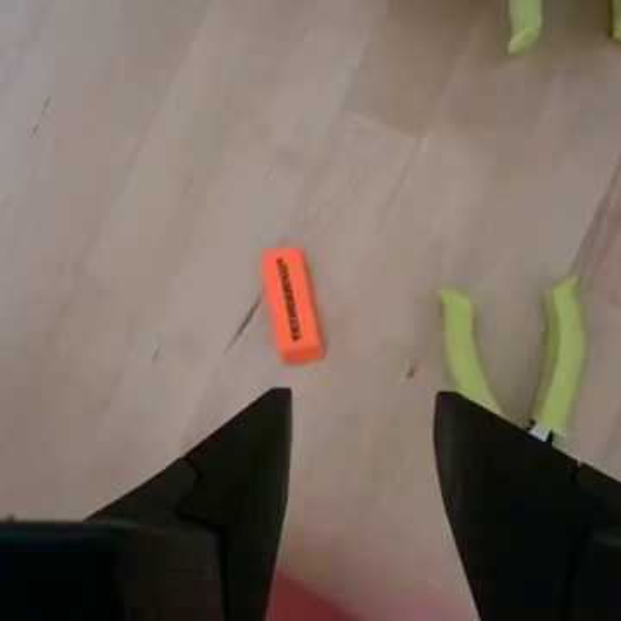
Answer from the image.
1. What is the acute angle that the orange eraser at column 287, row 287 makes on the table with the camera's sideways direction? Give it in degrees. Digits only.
78
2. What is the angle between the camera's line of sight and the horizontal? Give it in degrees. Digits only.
80
